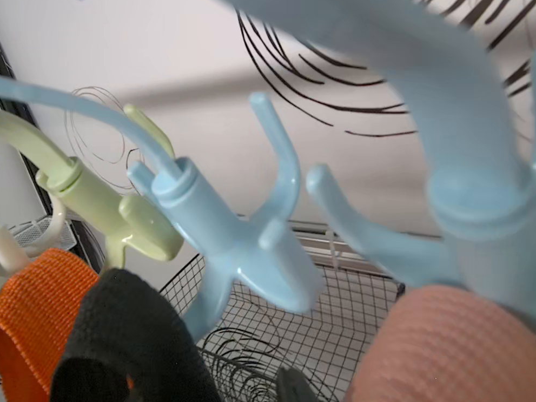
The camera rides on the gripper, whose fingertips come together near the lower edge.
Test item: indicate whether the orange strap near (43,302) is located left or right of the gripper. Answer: Pretty sure it's left.
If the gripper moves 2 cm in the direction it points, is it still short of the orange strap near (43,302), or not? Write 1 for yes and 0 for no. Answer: 1
